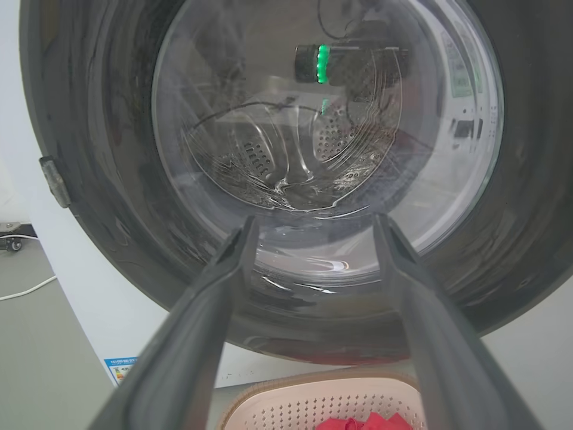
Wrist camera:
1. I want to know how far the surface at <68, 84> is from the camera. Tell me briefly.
Looking through the camera, the surface at <68, 84> is about 25.0 centimetres away.
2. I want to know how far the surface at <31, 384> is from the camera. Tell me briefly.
Looking through the camera, the surface at <31, 384> is about 58.9 centimetres away.
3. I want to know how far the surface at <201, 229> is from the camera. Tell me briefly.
Looking through the camera, the surface at <201, 229> is about 35.3 centimetres away.
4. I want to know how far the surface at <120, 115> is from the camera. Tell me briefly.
Looking through the camera, the surface at <120, 115> is about 27.9 centimetres away.
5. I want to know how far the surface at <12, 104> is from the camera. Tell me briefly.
Looking through the camera, the surface at <12, 104> is about 27.3 centimetres away.
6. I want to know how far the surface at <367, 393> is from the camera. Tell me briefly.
Looking through the camera, the surface at <367, 393> is about 43.4 centimetres away.
